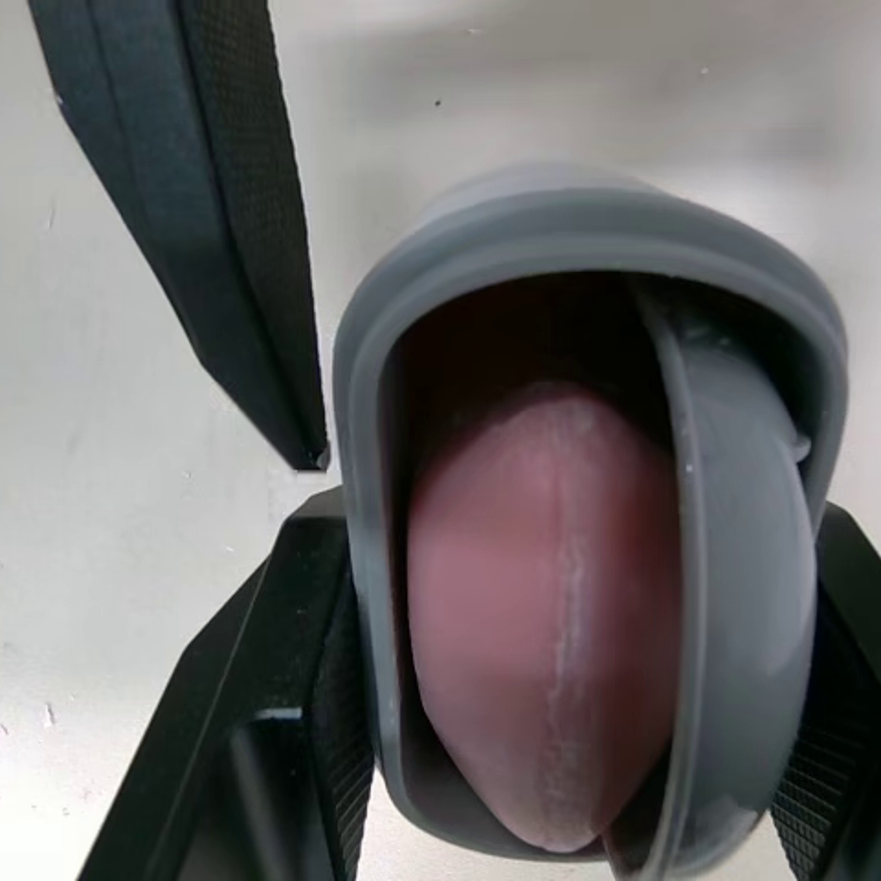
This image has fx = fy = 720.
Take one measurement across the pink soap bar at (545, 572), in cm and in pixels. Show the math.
Real size ~ 4.0 cm
Edge pixels: (538, 844), (550, 389)
Size in pixels = sqrt((550 - 538)**2 + (844 - 389)**2) = 455 px
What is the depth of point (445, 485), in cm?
6.0
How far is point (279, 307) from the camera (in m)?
0.068
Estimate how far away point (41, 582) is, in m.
0.140
